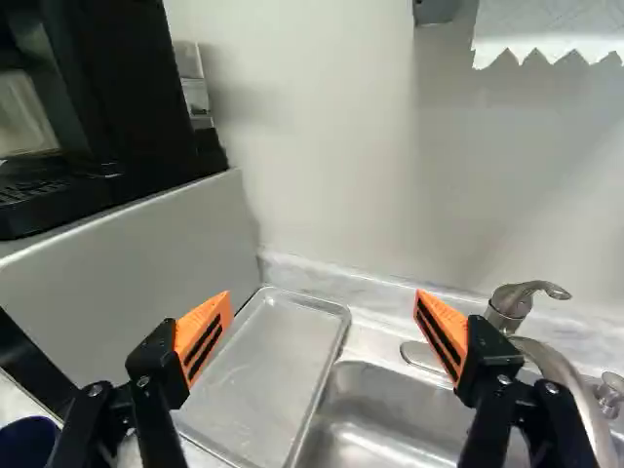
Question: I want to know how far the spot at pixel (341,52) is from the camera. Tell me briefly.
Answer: The camera is 36.2 cm from the spot at pixel (341,52).

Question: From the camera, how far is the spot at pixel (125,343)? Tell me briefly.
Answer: The spot at pixel (125,343) sits about 29.6 cm away.

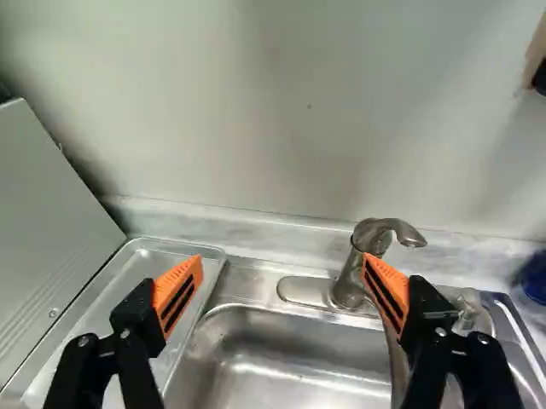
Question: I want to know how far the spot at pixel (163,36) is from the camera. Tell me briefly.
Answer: The camera is 25.2 cm from the spot at pixel (163,36).

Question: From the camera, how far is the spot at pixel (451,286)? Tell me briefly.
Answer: The spot at pixel (451,286) sits about 40.2 cm away.

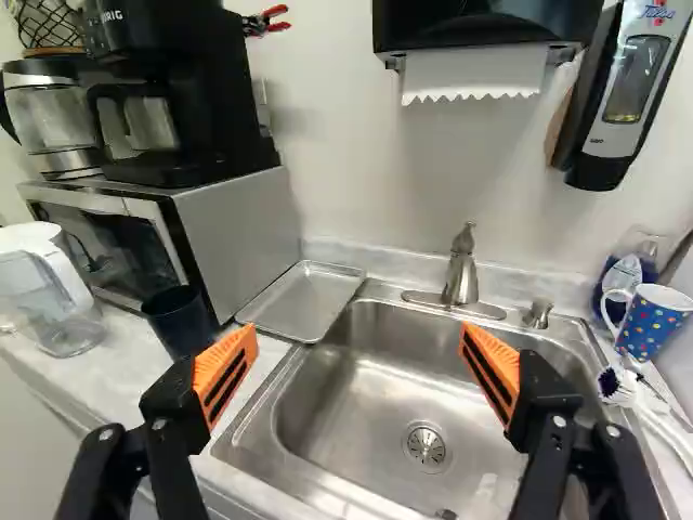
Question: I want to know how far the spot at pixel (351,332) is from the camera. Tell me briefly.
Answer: The camera is 71.2 cm from the spot at pixel (351,332).

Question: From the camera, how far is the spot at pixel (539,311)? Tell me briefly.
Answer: The spot at pixel (539,311) sits about 56.9 cm away.

